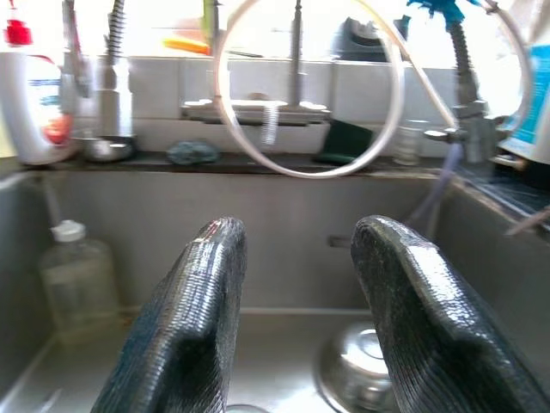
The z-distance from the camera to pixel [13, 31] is 392 millimetres.
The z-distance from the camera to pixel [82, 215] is 462 millimetres.
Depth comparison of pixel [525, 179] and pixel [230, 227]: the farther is pixel [525, 179].
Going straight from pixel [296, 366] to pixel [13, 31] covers 519 millimetres.
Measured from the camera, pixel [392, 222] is 90 millimetres away.
